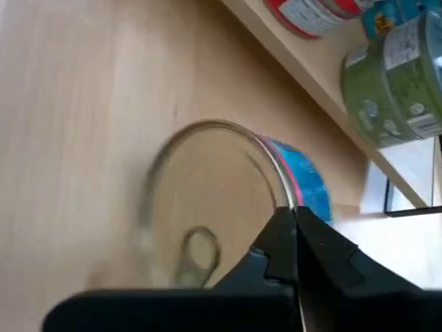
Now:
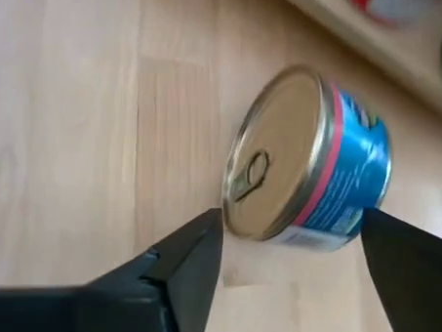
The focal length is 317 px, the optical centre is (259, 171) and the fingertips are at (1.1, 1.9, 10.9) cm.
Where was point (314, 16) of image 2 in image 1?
[234, 8]
